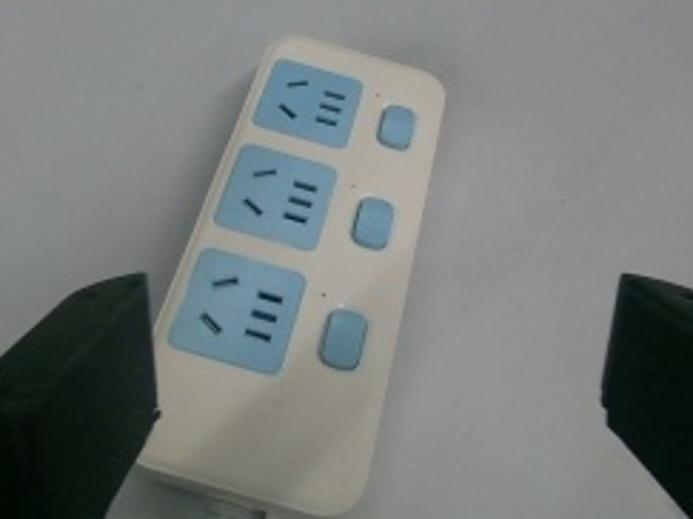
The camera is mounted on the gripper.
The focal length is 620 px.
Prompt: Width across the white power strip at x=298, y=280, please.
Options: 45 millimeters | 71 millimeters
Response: 71 millimeters

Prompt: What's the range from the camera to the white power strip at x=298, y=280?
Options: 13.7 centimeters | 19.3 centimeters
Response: 19.3 centimeters

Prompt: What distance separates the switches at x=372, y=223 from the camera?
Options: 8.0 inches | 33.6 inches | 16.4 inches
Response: 8.0 inches

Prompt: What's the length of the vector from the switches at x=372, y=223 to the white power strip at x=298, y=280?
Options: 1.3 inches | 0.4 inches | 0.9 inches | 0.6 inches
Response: 1.3 inches

